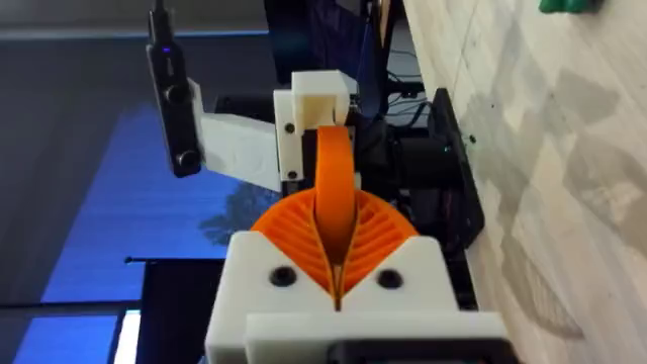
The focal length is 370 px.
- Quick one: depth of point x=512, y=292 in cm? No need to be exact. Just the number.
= 32
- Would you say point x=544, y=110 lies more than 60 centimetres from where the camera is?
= Nope.
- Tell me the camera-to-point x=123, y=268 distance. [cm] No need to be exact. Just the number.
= 233
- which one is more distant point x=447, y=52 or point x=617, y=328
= point x=447, y=52
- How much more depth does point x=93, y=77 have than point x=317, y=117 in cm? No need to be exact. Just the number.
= 270
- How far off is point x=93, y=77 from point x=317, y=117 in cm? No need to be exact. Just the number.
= 337
